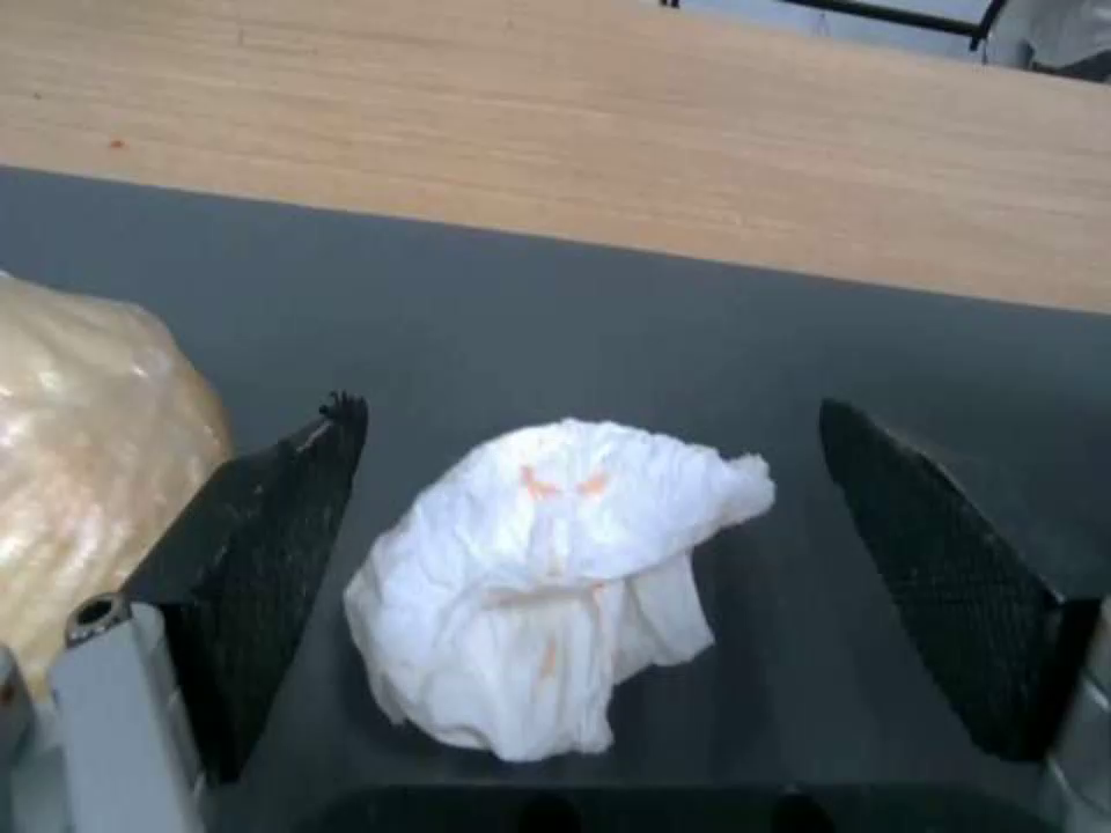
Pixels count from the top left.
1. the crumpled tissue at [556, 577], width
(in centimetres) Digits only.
6.1
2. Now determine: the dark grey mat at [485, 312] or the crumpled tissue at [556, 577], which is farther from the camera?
dark grey mat
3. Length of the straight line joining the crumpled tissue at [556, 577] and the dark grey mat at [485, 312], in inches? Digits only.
4.0
